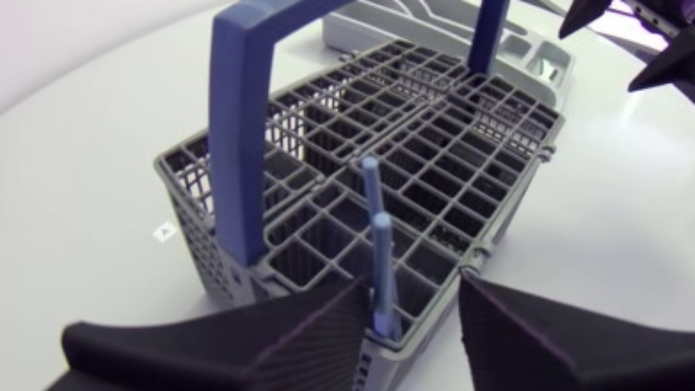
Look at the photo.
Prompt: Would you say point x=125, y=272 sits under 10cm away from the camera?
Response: nope

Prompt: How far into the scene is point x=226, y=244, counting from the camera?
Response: Close to 15.3cm.

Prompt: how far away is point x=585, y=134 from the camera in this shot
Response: Maybe 46.0cm.

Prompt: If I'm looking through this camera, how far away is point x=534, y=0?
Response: 111.1cm.

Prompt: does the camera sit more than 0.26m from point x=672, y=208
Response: yep

